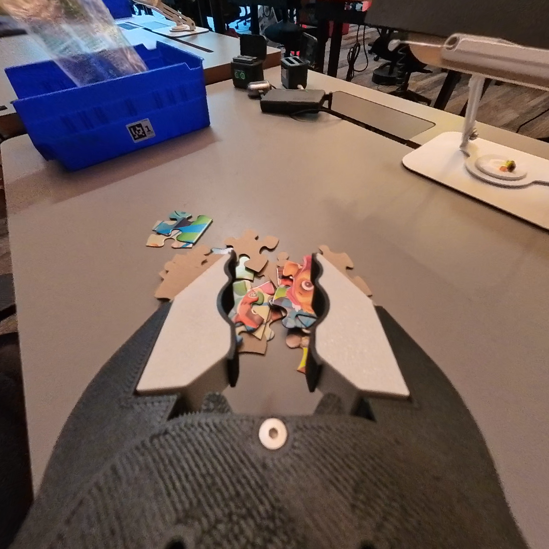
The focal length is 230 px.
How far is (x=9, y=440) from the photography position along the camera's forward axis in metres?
0.182

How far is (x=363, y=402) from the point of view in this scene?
0.063 meters

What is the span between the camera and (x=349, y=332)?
7.9 centimetres

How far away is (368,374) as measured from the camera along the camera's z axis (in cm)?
6.6

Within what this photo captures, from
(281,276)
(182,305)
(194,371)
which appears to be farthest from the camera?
(281,276)

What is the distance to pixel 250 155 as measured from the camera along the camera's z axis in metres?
0.400

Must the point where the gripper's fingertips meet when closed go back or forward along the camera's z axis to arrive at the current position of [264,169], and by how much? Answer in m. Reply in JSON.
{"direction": "forward", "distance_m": 0.219}

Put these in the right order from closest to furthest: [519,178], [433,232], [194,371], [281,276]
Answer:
[194,371]
[281,276]
[433,232]
[519,178]

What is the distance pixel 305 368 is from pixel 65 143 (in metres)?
0.477

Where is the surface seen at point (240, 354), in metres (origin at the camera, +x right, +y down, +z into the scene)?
(-0.030, 0.071, 0.203)

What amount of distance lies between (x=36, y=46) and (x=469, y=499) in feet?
5.124

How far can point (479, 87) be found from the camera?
0.283 metres

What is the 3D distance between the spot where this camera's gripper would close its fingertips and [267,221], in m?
0.158

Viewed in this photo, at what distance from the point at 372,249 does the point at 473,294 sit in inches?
4.08

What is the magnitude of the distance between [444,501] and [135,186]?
43.8 cm

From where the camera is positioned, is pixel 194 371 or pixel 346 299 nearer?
pixel 194 371

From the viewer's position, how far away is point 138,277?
0.835 ft

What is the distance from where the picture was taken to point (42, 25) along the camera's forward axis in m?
0.336

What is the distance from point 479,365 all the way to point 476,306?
5.9cm

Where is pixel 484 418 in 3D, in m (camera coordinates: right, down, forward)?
(0.153, 0.105, 0.168)

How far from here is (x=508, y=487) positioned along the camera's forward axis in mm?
146

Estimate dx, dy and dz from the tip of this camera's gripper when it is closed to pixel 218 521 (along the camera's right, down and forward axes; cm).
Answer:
(-1.0, 5.6, -11.4)

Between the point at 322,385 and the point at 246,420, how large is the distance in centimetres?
3.1

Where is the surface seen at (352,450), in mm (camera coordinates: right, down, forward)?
(16, 36, 47)

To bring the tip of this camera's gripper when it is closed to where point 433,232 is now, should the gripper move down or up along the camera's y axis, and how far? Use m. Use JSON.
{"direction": "up", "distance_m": 0.037}

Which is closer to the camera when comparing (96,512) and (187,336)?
(96,512)

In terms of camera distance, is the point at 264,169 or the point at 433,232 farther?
the point at 264,169
